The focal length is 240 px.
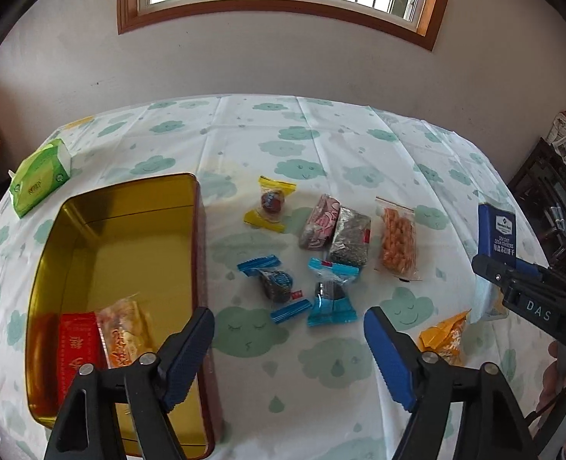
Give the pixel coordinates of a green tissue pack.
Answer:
(38,177)

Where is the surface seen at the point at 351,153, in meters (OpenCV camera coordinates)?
(0.108, -0.124, 0.352)

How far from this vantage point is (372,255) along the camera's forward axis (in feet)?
0.775

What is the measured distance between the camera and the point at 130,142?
33.3cm

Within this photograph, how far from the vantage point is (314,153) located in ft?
1.109

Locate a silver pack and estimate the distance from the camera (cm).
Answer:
(350, 236), 21.4 cm

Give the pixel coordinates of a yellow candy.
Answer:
[271,204]

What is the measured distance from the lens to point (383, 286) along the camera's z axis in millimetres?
215

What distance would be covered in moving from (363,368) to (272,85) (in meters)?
1.176

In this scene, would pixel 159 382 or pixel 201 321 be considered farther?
pixel 201 321

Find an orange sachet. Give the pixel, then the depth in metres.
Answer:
[447,338], 0.154 metres

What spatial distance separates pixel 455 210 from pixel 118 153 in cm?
55.6

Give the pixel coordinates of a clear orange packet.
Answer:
[125, 328]

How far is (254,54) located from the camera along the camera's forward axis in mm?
868

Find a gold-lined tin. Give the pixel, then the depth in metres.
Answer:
[111,236], 0.219 metres

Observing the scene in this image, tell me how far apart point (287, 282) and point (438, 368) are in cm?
14.2

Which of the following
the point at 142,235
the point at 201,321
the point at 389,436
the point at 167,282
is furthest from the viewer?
the point at 142,235

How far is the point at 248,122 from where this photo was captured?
1.250ft

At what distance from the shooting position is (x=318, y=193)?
0.284 meters

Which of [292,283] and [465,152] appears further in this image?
[465,152]

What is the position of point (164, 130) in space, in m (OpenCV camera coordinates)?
(-0.208, -0.179, 0.356)

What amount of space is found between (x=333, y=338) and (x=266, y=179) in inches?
7.14

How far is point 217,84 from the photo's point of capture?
0.966m
